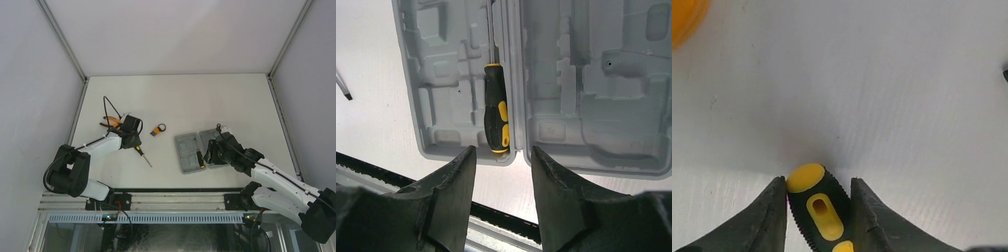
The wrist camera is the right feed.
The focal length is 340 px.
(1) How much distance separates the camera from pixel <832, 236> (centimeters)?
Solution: Maybe 14.1 centimeters.
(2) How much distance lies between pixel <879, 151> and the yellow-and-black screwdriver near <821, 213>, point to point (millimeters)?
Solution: Estimated: 41 millimeters.
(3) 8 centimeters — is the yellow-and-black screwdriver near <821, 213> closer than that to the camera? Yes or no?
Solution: no
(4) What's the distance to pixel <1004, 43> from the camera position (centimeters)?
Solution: Close to 15.3 centimeters.
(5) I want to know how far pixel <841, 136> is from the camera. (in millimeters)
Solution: It's roughly 156 millimeters from the lens.
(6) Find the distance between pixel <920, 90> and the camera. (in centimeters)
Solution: 15.4 centimeters from the camera.
